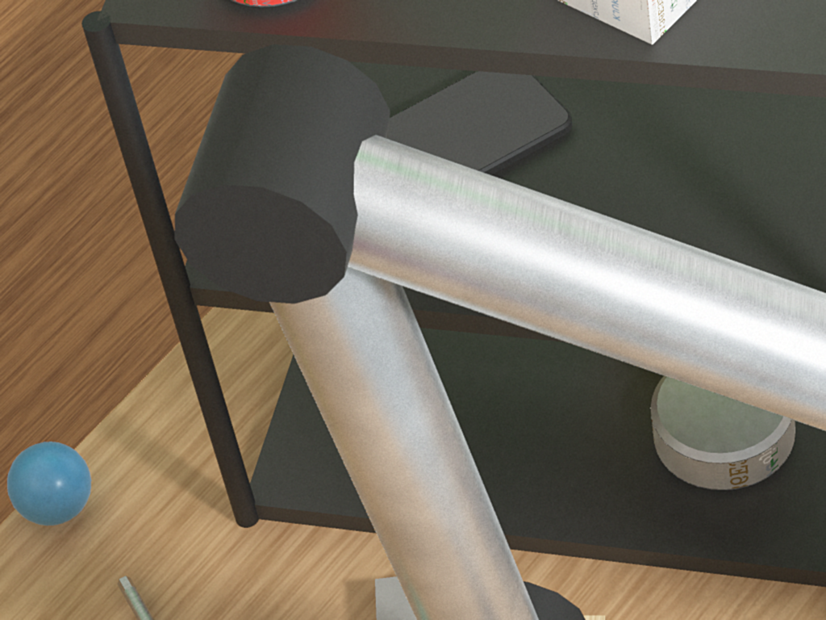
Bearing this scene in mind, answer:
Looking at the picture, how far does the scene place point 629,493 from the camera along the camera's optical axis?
5.471 feet

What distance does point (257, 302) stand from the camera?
1.541 meters

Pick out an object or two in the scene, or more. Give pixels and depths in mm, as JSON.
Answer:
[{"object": "ball", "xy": [49, 483], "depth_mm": 1693}]

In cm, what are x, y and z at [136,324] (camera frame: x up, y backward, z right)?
(-1.1, -224.6, -22.3)

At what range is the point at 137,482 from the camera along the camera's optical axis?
174.3 cm

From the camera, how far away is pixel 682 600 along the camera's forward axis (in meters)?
1.631

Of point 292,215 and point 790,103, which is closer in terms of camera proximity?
point 292,215

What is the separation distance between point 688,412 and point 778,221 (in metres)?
0.179

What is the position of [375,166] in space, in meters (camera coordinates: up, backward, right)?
(0.058, -1.136, -0.015)

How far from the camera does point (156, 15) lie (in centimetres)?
139.0

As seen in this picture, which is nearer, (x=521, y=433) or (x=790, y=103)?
(x=790, y=103)

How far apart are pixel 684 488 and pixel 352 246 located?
1.876 feet

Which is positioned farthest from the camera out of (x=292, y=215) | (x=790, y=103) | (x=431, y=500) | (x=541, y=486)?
(x=541, y=486)

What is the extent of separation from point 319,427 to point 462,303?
58.1 centimetres

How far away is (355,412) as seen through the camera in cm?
122.5

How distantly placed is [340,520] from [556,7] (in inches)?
17.64

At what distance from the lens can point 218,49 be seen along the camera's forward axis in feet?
4.554

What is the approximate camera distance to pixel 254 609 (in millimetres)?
1668
